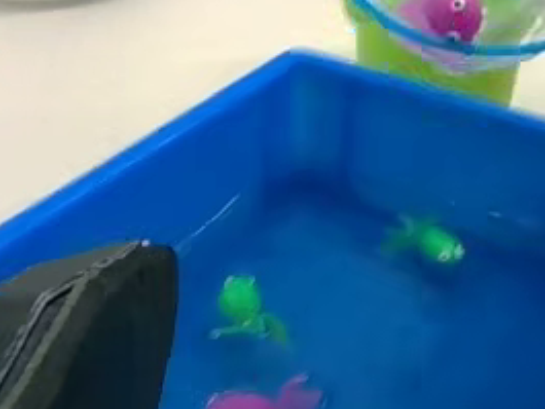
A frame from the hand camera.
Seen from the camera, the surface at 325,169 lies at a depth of 37.5cm.
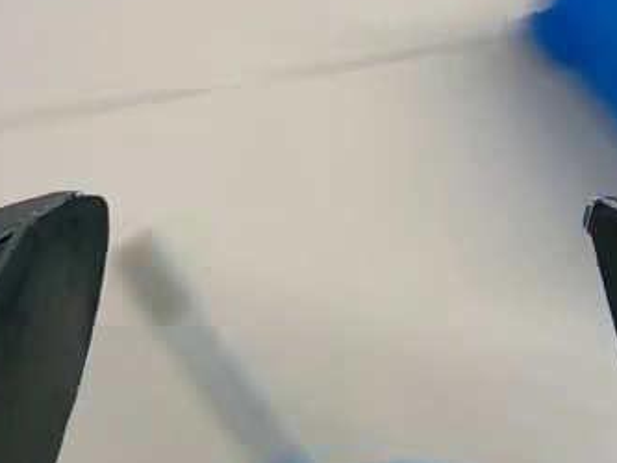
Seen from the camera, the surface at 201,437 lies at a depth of 20.1cm.
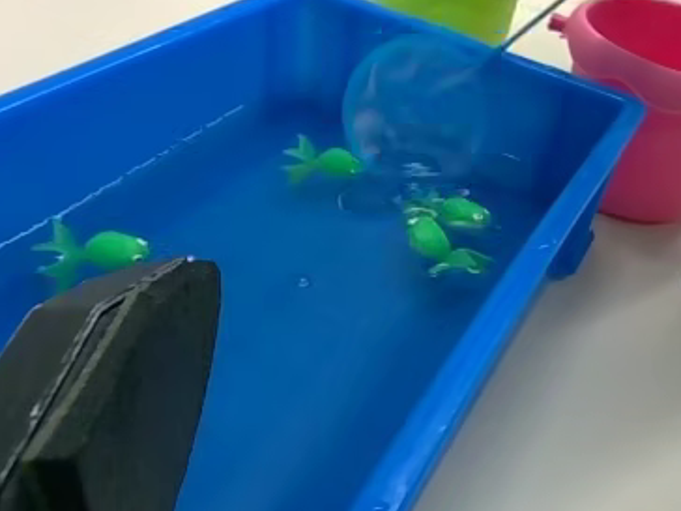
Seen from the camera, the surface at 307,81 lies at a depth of 36.7cm.
